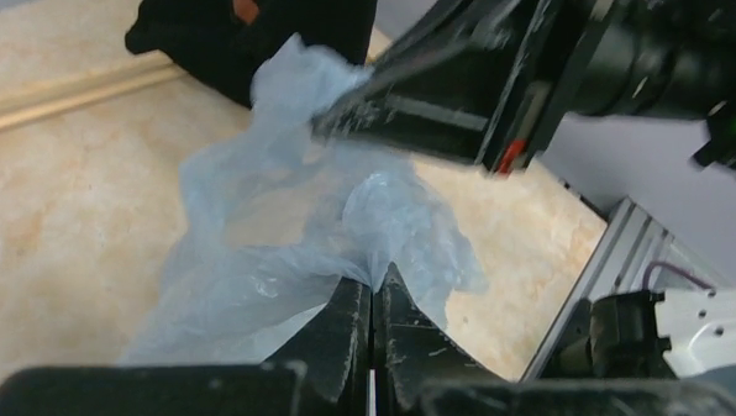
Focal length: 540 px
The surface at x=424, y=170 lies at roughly 0.690 m from the camera.
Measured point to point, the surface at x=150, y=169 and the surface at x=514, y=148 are 0.435 m apart.
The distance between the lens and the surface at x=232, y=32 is 0.628 m.
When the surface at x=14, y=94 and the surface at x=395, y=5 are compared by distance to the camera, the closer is the surface at x=14, y=94.
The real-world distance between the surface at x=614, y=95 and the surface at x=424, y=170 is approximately 0.446 m.
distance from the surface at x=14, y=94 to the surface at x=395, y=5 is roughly 0.541 m
